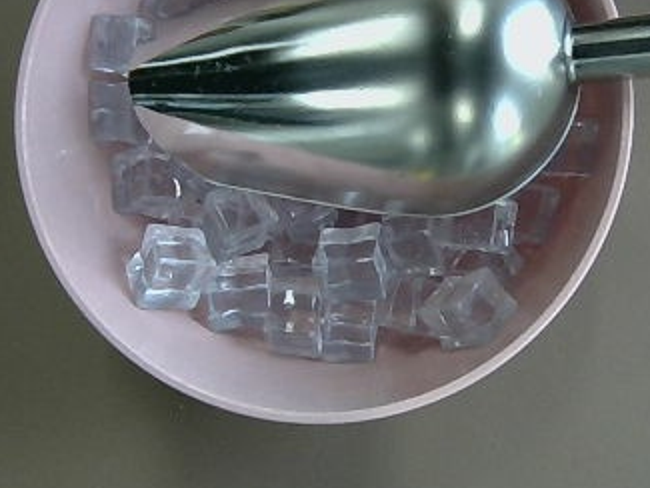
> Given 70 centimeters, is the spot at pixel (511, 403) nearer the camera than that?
yes
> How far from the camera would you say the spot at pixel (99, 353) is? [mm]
about 410 millimeters
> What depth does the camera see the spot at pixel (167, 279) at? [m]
about 0.335 meters
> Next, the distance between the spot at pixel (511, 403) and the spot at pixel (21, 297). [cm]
about 21.5 centimeters
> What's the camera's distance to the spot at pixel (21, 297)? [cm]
about 41.8 centimeters
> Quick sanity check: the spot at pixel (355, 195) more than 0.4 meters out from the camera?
no
